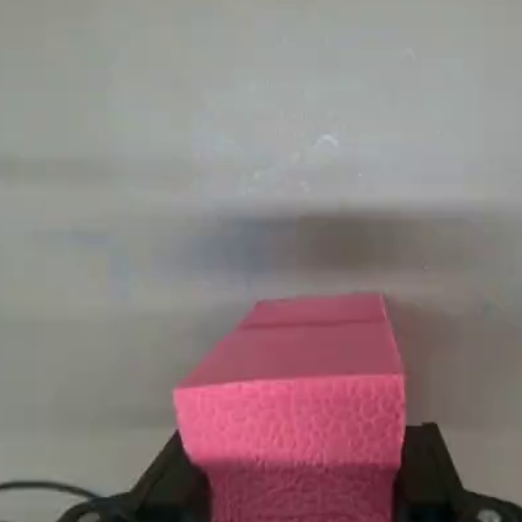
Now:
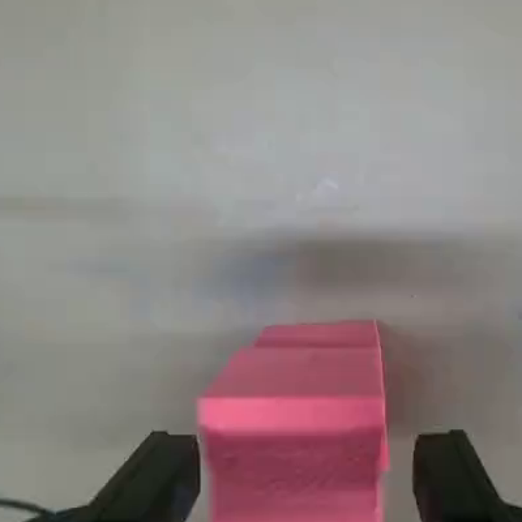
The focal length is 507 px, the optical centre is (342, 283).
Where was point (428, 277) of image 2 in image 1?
[438, 248]
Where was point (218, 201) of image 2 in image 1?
[204, 166]
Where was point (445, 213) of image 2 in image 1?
[457, 177]
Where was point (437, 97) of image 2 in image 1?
[448, 45]
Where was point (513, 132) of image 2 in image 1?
out of view
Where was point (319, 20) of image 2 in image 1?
out of view
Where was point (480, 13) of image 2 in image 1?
out of view
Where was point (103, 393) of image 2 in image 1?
[82, 379]
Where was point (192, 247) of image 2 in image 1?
[176, 217]
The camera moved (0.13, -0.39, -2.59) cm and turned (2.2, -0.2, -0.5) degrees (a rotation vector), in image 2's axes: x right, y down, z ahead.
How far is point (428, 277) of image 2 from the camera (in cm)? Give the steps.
Match in image 1: (438, 248)
Lens distortion: small
With the camera's turn undone = (438, 248) rotated by (-2.2, 0.2, 0.5) degrees = (440, 268)
Disparity in x = 440 − 428 = 12 px
Pixels from centre = 440 − 342 = 98 px
Depth = (focal length × move right − pixels from centre × move ahead) ÷ disparity = (507 × 0.13 − 98 × (-2.59)) ÷ 12 = (65.91 − (-253.82)) ÷ 12 = 319.73 ÷ 12 = 26.6 cm
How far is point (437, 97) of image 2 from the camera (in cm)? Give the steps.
Match in image 1: (448, 45)
Lens distortion: small
With the camera's turn undone = (448, 45) rotated by (-2.2, 0.2, 0.5) degrees = (450, 69)
Disparity in y = 69 − 97 = -28 px
Pixels from centre = 69 − 283 = -214 px
Depth = (focal length × move down − pixels from centre × move ahead) ÷ disparity = (507 × (-0.39) − (-214) × (-2.59)) ÷ (-28) = (-197.73 − 554.26) ÷ (-28) = -751.99 ÷ (-28) = 26.9 cm
